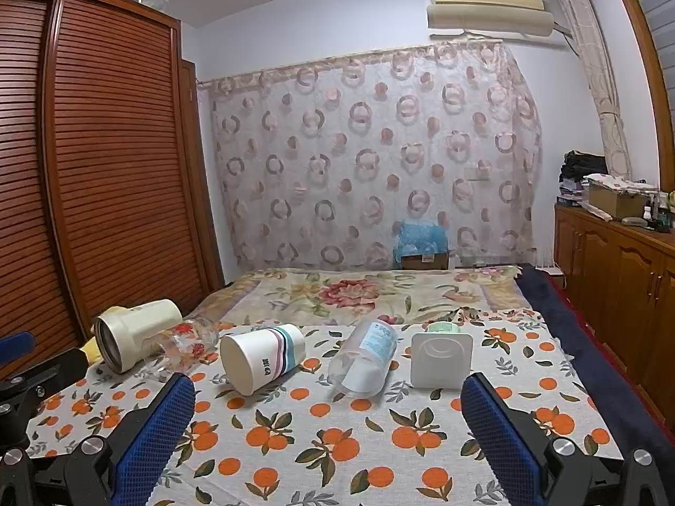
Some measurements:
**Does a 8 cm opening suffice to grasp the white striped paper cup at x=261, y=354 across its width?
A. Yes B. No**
A

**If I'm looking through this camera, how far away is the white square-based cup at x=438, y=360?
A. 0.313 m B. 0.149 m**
A

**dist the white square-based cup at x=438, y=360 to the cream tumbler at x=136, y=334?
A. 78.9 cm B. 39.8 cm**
B

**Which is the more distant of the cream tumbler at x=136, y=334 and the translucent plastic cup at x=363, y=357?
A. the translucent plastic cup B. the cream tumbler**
B

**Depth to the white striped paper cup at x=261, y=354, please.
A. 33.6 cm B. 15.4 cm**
A

